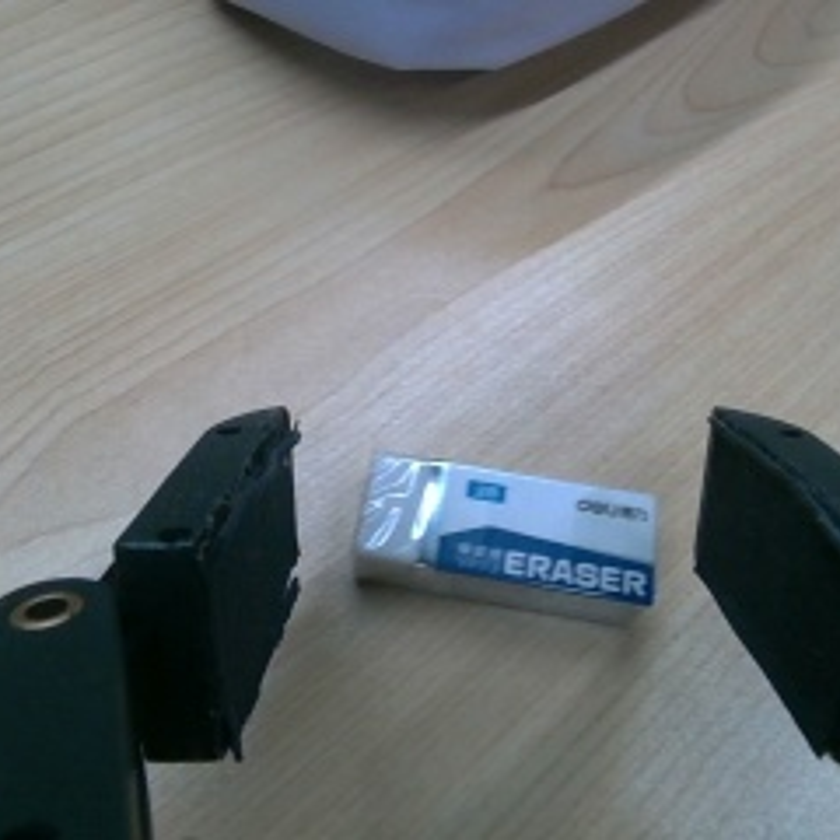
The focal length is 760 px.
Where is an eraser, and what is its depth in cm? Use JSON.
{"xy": [470, 533], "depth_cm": 11.1}
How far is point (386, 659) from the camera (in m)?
0.110
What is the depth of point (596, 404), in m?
0.135
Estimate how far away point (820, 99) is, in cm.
18.4
